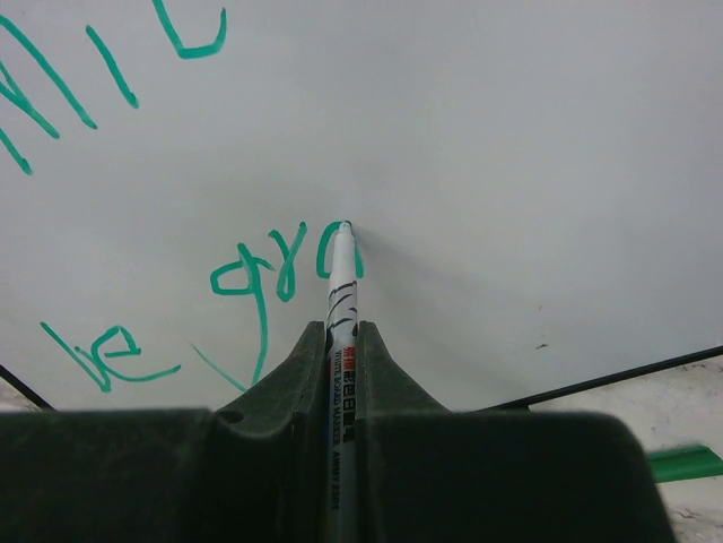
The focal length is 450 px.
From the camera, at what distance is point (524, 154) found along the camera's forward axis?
166 millimetres

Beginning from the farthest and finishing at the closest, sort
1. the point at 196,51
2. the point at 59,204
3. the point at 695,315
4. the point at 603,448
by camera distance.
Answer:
the point at 695,315 → the point at 59,204 → the point at 196,51 → the point at 603,448

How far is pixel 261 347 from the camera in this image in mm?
217

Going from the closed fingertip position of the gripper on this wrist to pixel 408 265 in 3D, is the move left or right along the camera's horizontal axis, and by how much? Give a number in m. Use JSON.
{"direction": "right", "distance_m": 0.025}

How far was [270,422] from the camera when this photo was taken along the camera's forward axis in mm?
71

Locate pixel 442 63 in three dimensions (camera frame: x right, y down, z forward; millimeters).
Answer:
(26, -71, 150)

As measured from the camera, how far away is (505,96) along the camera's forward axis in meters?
0.155

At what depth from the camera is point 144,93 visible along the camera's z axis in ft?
0.502

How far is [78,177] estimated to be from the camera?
0.170m

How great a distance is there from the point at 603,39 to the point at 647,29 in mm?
14

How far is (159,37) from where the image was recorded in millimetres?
144

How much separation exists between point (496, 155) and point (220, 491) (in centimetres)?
15.3

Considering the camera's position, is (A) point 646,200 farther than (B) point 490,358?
No

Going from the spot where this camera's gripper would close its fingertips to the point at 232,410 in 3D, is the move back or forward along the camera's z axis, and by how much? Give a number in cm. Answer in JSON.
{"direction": "back", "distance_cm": 7.0}

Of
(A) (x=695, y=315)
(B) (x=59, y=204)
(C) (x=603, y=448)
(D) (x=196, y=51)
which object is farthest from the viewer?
(A) (x=695, y=315)

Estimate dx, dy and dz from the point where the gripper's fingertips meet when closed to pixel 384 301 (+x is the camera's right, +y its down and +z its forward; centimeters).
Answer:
(1.5, -0.7, 5.3)

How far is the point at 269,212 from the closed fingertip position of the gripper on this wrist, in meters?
0.062

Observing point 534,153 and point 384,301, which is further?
point 384,301

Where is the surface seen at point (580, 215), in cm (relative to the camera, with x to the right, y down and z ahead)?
(8.8, -2.4, 18.0)

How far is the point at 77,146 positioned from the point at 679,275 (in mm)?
254

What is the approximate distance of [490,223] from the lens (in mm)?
182

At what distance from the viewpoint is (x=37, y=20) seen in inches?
5.54

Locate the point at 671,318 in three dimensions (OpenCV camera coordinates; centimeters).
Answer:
(14.6, 2.1, 20.9)

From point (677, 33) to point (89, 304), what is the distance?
256 millimetres

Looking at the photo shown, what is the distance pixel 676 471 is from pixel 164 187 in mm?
288

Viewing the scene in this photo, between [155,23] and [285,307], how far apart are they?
119 mm

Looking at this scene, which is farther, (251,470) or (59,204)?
(59,204)
